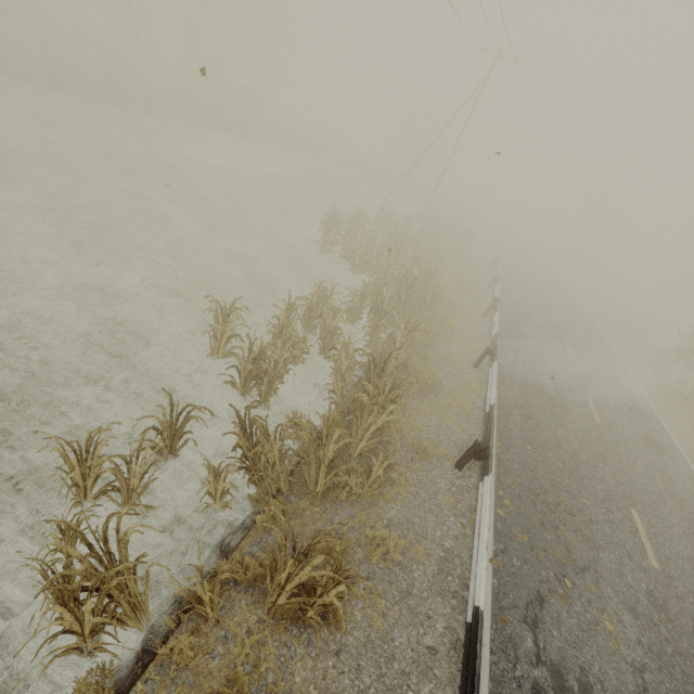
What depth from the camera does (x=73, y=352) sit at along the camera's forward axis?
7.15 meters

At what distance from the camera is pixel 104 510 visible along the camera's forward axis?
5.15m

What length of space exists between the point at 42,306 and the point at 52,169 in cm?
895

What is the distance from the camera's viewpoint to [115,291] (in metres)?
9.17

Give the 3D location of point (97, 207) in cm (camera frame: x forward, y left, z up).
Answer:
(1223, 881, 491)

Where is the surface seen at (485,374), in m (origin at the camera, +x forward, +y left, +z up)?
(11.72, -4.67, -0.93)

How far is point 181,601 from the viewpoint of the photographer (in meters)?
4.46

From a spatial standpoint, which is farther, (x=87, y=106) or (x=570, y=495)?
(x=87, y=106)

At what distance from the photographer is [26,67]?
2011 cm

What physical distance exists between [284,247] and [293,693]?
1456cm

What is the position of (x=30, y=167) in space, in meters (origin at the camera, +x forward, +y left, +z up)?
(12.64, 11.51, 6.54)

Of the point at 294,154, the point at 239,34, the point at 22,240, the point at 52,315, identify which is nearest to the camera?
the point at 52,315

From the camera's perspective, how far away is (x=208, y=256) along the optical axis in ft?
41.1

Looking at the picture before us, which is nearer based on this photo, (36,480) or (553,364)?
(36,480)

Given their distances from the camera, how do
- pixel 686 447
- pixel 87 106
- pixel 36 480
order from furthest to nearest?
pixel 87 106 > pixel 686 447 > pixel 36 480

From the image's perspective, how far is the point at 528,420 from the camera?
10.1 metres

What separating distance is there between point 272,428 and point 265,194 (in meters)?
17.6

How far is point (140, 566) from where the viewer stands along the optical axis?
15.7ft

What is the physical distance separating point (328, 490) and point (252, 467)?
4.45ft

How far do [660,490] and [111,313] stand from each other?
1524cm

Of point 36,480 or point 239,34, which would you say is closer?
point 36,480

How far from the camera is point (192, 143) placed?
23594 mm

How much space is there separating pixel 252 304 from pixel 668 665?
11817mm
